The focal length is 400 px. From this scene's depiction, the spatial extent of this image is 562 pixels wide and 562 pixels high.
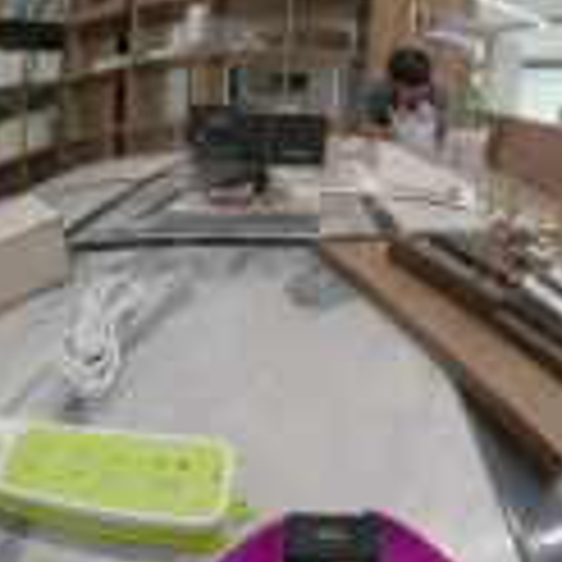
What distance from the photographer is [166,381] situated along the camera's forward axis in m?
0.307

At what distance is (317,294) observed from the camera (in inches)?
17.51

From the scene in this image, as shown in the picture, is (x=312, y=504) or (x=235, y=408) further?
(x=235, y=408)

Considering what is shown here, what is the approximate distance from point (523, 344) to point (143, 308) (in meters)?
0.393

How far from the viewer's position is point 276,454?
241mm

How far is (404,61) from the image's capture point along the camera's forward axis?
161.6cm

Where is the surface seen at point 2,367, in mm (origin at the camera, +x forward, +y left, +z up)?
(319, 281, -68)

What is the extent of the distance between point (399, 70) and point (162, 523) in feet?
6.436

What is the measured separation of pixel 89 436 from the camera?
0.213 m

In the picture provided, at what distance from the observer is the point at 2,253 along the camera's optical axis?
1.360ft

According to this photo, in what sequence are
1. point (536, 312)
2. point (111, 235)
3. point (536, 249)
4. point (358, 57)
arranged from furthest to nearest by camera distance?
point (358, 57)
point (111, 235)
point (536, 249)
point (536, 312)

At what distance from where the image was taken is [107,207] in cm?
83.8

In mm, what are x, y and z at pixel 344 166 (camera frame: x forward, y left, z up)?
(1298, -204, 390)

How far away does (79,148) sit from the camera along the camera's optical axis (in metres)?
2.933

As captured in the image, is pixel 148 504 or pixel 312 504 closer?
pixel 148 504

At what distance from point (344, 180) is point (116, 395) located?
916 millimetres

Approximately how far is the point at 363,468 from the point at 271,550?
139 mm

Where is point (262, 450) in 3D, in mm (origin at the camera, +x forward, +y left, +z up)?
(244, 13, -109)

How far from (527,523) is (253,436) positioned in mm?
193

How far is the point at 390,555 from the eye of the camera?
0.098 metres

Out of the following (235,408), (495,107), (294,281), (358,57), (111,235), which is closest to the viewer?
(235,408)

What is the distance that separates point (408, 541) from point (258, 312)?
1.026ft

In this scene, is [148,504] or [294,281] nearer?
[148,504]
